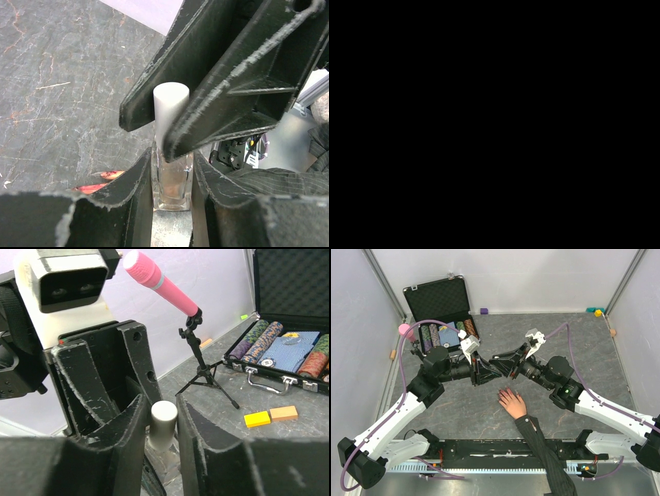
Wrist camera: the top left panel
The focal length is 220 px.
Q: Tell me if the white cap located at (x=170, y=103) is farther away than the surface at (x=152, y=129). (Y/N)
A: N
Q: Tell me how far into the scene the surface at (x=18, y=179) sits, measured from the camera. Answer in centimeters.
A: ~38.0 cm
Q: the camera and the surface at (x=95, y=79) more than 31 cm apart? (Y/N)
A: Y
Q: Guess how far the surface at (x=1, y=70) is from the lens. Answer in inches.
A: ~18.7 in
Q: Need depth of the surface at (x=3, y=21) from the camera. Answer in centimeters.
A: ~54.7 cm
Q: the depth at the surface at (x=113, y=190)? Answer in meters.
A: ~0.081 m
